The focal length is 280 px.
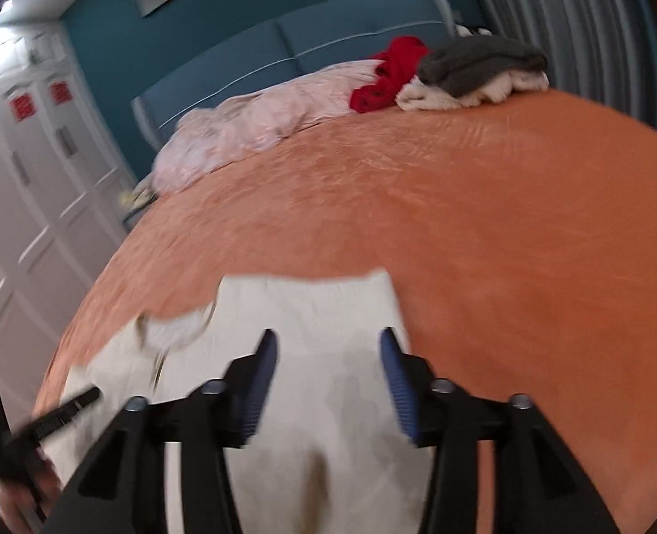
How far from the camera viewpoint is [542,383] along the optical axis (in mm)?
132

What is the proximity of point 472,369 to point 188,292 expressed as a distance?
1.249ft

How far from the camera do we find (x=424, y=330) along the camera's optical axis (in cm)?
20.4

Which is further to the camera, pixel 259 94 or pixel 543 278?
pixel 259 94

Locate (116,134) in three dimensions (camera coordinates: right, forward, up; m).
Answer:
(-1.497, 1.340, 0.926)

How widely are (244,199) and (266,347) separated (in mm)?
539

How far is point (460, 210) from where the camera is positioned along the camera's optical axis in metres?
0.29

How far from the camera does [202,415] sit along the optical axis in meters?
0.06

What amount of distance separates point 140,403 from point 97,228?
70.07 inches

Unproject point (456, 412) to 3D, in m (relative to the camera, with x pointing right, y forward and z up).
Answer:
(0.036, 0.063, -0.041)

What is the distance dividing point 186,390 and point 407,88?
2.927ft

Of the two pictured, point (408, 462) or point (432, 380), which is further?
point (408, 462)

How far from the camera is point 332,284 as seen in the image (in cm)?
24.5

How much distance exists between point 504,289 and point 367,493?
0.609ft

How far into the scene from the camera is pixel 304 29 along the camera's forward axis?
102.7 cm

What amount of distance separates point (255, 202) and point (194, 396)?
51.6cm

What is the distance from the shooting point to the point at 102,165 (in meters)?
1.29

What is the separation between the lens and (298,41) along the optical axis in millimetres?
1061

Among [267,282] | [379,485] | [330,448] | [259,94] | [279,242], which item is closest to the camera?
[379,485]

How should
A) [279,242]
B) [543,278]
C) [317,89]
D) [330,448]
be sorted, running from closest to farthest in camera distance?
[330,448] → [543,278] → [279,242] → [317,89]

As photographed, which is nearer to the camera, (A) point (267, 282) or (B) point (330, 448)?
(B) point (330, 448)

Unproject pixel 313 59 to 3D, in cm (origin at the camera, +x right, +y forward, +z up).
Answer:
(-7.7, 111.5, 105.7)

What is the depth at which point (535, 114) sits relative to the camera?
17.33 inches
